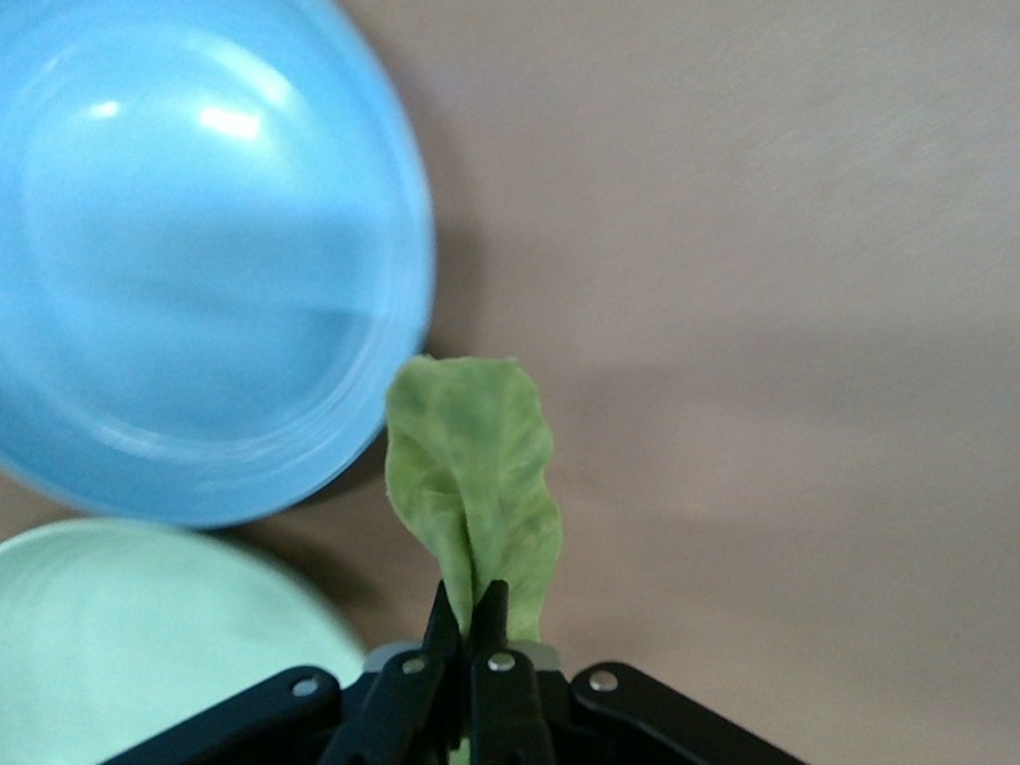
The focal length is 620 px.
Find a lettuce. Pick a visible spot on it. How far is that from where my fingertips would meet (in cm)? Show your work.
Where the fingertips would meet: pixel (472, 609), depth ~ 16.4 cm
Lettuce: pixel (475, 480), depth ~ 14.1 cm
Ahead = object depth - fingertip depth = 14.1 - 16.4 = -2.3 cm
Right of the fingertips ~ 0.2 cm
Down from the fingertips ~ -3.8 cm
Distance = sqrt(ahead**2 + right**2 + down**2) = sqrt((-2.3)**2 + 0.2**2 + (-3.8)**2) = 4.4 cm
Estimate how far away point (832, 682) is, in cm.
25.2
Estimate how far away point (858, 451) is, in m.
0.223
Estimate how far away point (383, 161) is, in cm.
20.1
